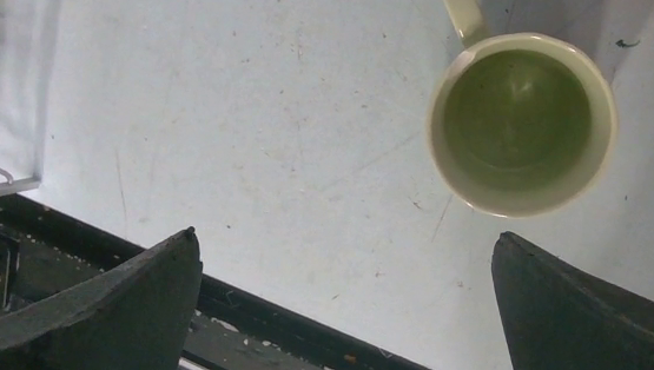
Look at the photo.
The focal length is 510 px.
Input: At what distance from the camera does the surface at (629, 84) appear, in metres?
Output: 0.291 metres.
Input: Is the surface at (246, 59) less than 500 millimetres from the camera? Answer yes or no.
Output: Yes.
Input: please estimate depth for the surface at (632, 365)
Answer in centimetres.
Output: 7.4 centimetres.
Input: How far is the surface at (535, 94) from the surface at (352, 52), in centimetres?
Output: 12.0 centimetres.
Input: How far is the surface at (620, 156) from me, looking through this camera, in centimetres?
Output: 30.1 centimetres.
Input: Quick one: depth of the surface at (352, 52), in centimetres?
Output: 33.9 centimetres.
